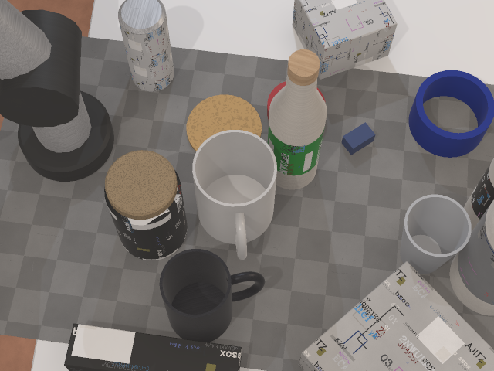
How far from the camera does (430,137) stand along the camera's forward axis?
1000mm

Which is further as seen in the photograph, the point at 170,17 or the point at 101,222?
the point at 170,17

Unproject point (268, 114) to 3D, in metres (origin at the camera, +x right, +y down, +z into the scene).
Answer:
(0.026, -0.085, 1.037)

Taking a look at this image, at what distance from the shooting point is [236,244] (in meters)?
0.950

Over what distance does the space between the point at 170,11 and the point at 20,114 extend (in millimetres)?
310

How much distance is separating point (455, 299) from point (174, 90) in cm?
41.8

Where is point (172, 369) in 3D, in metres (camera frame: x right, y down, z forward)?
(-0.077, 0.190, 0.883)

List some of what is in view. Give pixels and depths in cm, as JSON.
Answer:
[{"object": "can", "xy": [147, 43], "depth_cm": 95.9}, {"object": "mug", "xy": [202, 292], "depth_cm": 95.3}]

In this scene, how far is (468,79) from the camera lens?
101.5 cm

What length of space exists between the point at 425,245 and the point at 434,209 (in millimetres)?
62

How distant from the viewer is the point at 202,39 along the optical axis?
109.3 centimetres

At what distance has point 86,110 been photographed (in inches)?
38.27

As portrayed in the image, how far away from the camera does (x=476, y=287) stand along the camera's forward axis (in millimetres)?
897

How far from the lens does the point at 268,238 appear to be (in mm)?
984

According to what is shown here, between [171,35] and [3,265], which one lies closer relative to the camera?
[3,265]

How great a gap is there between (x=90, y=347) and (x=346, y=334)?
0.872ft

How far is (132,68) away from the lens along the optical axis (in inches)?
40.25

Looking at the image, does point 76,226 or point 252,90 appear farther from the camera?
point 252,90
